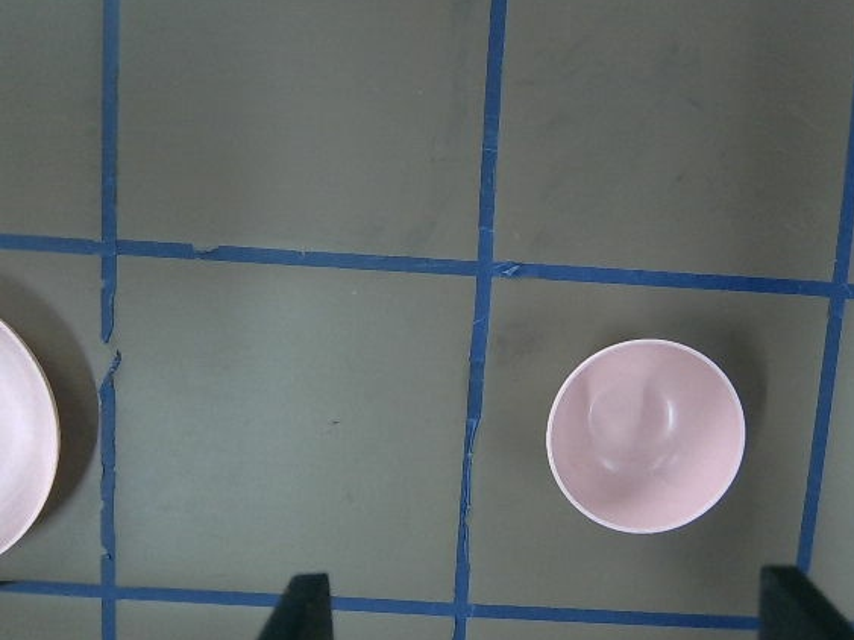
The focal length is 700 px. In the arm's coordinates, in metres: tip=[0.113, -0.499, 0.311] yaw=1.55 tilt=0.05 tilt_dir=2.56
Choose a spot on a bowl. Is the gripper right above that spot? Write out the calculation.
Bowl: at (645, 429)
Going straight down, the gripper lands at: (498, 390)
Gap right in the picture ≈ 0.099 m
Gap up in the picture ≈ -0.029 m
Picture right, in the arm's axes = (cos(yaw), sin(yaw)) = (cos(1.55), sin(1.55)) = (0.021, 1.000)
Picture up, in the arm's axes = (-sin(yaw), cos(yaw)) = (-1.000, 0.021)
Move = gap right * picture right + gap up * picture up = 0.099 * (0.021, 1.000) + (-0.029) * (-1.000, 0.021) = (0.031, 0.098) m
Goal = tip + move = (0.113, -0.499) + (0.031, 0.098) = (0.144, -0.401) m
Distance to move = sqrt(0.031^2 + 0.098^2) = 0.103 m
Lined up (within 0.02 m)? 0.103 >= 0.02, so no
